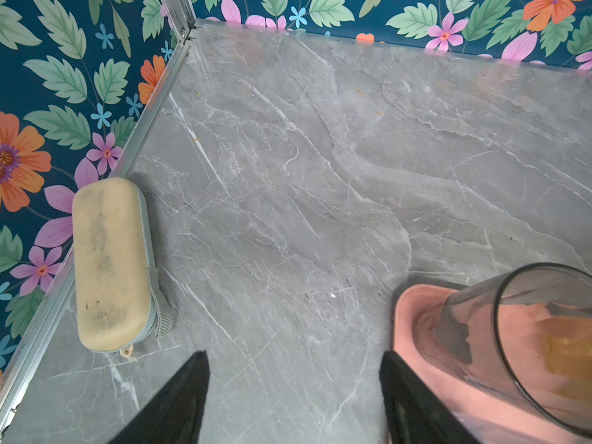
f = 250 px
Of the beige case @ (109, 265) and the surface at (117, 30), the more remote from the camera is the surface at (117, 30).
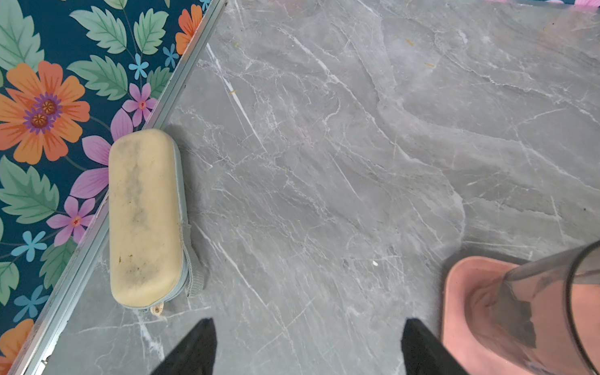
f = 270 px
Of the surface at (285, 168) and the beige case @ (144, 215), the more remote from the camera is the surface at (285, 168).
